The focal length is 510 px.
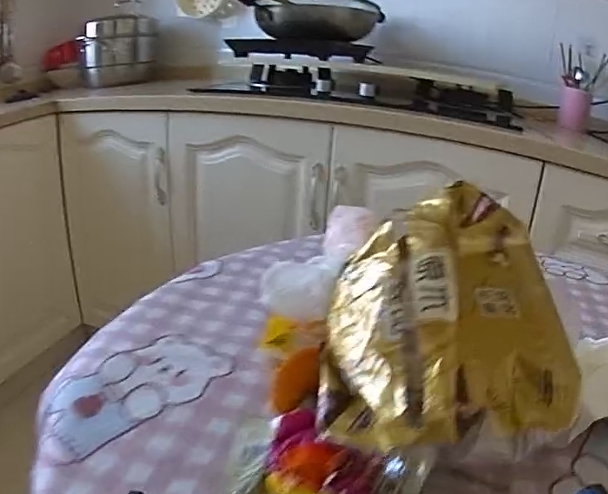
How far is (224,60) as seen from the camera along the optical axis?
165.3cm

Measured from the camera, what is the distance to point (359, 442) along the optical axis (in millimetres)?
195

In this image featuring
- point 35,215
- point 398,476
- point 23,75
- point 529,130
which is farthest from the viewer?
point 23,75

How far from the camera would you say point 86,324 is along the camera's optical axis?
60.46 inches

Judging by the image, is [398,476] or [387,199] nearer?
[398,476]

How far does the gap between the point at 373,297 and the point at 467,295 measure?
4.3 cm

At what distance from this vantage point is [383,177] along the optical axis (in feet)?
3.240

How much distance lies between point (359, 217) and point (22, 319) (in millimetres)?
1281

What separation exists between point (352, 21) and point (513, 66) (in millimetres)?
476

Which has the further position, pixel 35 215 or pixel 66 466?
pixel 35 215

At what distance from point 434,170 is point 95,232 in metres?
0.938

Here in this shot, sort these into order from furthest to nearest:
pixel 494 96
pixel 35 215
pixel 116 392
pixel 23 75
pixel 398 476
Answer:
pixel 23 75 → pixel 35 215 → pixel 494 96 → pixel 116 392 → pixel 398 476

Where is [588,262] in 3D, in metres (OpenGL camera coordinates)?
(0.532, -0.011, -0.864)

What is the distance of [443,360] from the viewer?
18.9 centimetres

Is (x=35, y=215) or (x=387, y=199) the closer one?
(x=387, y=199)

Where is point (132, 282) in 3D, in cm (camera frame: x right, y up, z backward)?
(-47.9, -8.4, -137.8)

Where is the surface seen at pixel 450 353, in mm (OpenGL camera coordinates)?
(57, -41, -190)

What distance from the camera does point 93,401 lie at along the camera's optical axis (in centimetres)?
28.0

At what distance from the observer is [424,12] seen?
4.451 feet

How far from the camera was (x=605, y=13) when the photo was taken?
3.744ft

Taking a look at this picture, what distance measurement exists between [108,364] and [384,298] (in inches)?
7.74

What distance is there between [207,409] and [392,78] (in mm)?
1079

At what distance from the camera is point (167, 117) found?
114.9 cm
